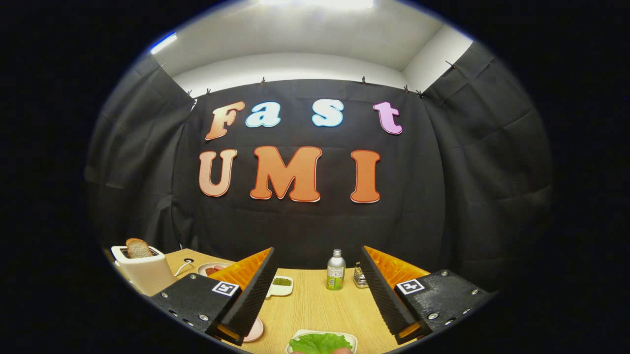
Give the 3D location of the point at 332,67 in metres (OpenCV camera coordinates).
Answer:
(0.123, -1.243, 1.127)

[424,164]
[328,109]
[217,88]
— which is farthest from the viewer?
[217,88]

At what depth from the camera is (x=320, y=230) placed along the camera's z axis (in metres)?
0.773

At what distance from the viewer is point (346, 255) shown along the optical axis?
2.429 feet

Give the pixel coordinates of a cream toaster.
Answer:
[142,270]

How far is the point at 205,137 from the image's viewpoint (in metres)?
0.928

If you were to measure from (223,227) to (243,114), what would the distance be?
866mm

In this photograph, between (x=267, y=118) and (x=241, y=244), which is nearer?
(x=241, y=244)

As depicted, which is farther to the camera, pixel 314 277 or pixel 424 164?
pixel 424 164

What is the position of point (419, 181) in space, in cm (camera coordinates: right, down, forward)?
(54.5, -1.2, 76.0)

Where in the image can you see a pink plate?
(256, 330)

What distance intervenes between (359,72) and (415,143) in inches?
37.81

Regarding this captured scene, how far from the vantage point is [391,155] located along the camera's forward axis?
830mm

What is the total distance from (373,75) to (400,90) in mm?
374

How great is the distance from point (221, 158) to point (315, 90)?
0.823 metres

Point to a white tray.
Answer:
(350, 337)

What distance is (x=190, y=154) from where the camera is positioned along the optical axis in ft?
2.983

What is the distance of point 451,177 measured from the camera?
657mm

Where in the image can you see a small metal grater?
(360, 277)

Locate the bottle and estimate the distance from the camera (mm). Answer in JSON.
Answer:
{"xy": [336, 270], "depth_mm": 446}

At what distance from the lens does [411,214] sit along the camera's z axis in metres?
0.739

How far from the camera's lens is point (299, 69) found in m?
1.123

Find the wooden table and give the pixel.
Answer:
[315, 305]
